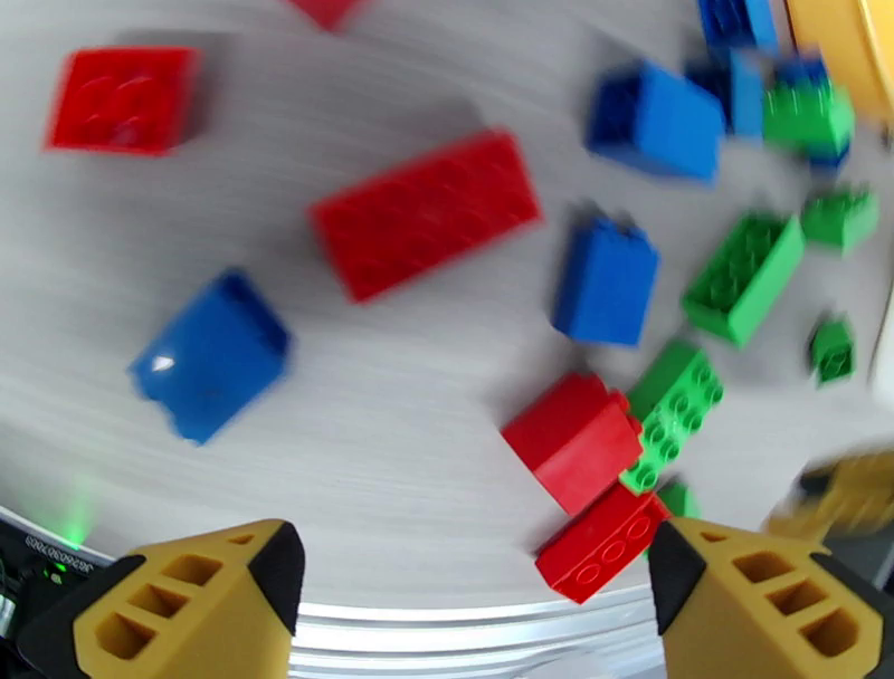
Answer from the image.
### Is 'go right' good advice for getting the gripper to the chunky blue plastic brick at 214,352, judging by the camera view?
No

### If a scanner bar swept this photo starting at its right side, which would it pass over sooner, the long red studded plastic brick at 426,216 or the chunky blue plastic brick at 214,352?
The long red studded plastic brick

